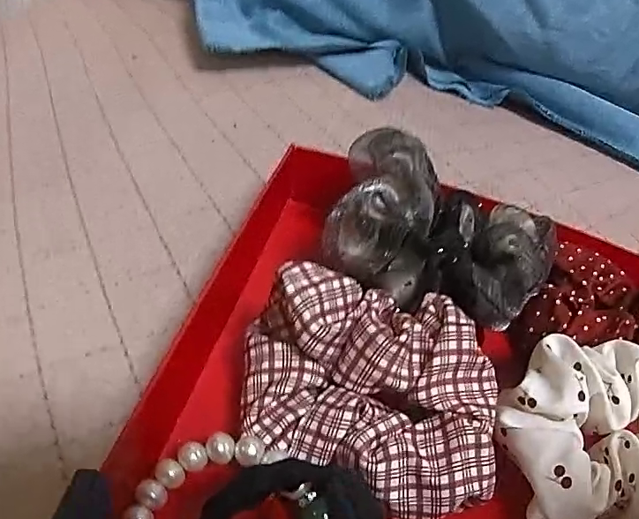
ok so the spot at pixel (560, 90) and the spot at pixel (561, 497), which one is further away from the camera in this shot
My answer is the spot at pixel (560, 90).
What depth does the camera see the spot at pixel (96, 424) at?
The camera is 16.8 cm from the spot at pixel (96, 424).
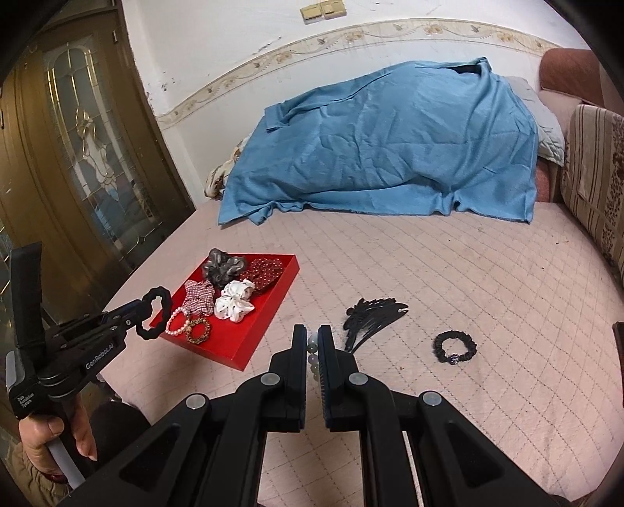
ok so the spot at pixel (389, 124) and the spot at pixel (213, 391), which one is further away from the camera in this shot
My answer is the spot at pixel (389, 124).
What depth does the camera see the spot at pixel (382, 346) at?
The camera is 29.9 cm from the spot at pixel (382, 346).
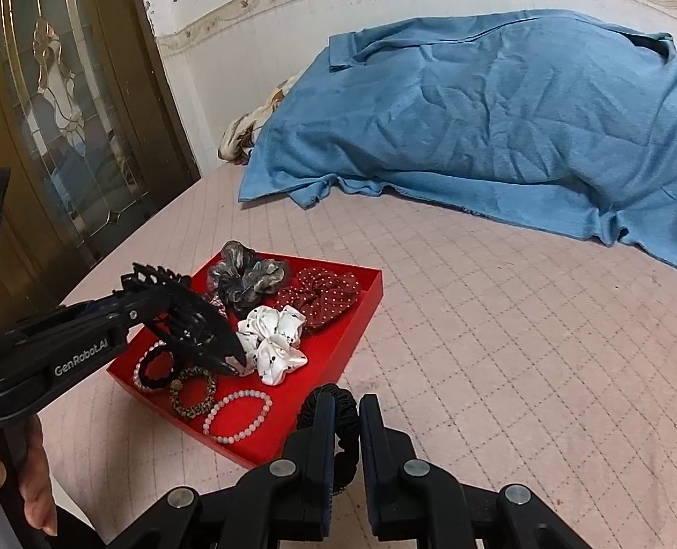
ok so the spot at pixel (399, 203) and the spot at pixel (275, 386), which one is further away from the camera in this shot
My answer is the spot at pixel (399, 203).
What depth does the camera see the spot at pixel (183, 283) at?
The camera is 21.2 cm from the spot at pixel (183, 283).
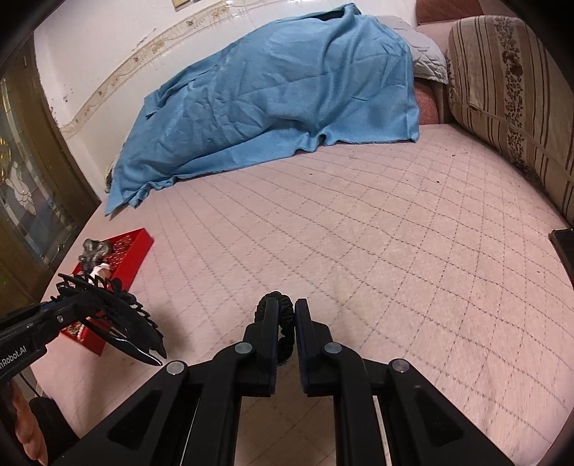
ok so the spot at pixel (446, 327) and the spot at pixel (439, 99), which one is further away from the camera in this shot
My answer is the spot at pixel (439, 99).
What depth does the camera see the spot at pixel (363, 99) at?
The camera is 40.8 cm from the spot at pixel (363, 99).
